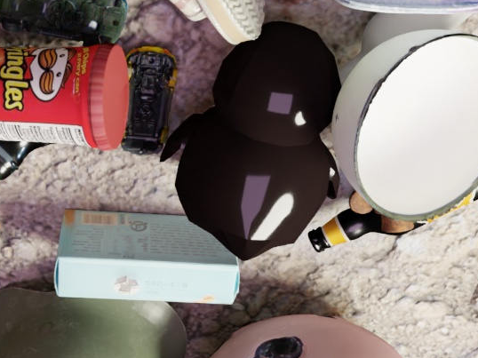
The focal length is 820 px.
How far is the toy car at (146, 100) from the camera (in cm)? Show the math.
Opposite edges: (153, 46), (146, 154)
Real span ≈ 9.8 cm
Apparent span = √((153 - 146)² + (154 - 46)²) = 108 px
Distance = focal length · real span / apparent span = 820 · 9.8 / 108 = 74.4 cm
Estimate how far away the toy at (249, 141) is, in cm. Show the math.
Opposite edges: (326, 45), (192, 223)
Real span ≈ 18.7 cm
Apparent span = √((326 - 192)² + (223 - 45)²) = 223 px
Distance = focal length · real span / apparent span = 820 · 18.7 / 223 = 68.8 cm
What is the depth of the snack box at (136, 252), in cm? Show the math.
Opposite edges: (56, 254), (238, 262)
Real span ≈ 17.7 cm
Apparent span = √((238 - 56)² + (262 - 254)²) = 182 px
Distance = focal length · real span / apparent span = 820 · 17.7 / 182 = 79.7 cm
